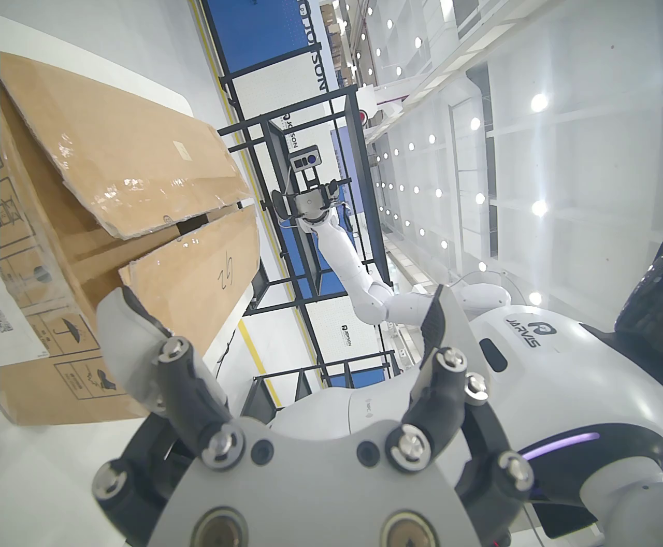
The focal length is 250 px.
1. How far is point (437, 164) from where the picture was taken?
5.2 m or so.
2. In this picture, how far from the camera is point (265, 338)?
Maybe 2.3 m.
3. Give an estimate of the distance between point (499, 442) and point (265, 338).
Straight line: 2.3 m.
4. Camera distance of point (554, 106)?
I'd estimate 3.0 m.
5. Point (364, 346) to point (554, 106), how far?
They're about 4.2 m apart.
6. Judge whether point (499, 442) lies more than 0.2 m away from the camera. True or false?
false
